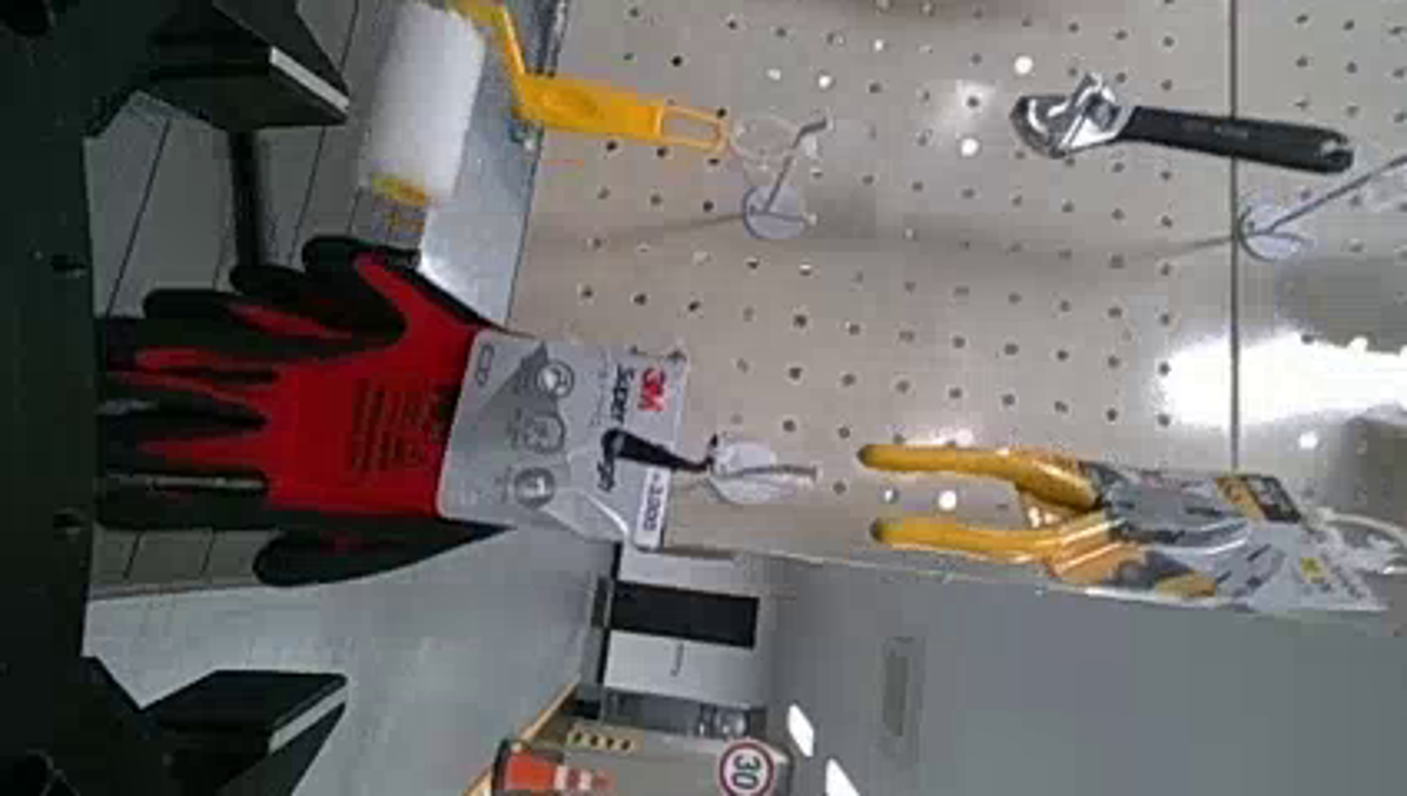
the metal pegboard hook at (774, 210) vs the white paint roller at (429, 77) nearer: The white paint roller.
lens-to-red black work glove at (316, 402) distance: 26.2 cm.
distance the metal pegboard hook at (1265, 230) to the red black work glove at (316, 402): 49.2 cm.
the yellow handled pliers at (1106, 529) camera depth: 28.0 cm.
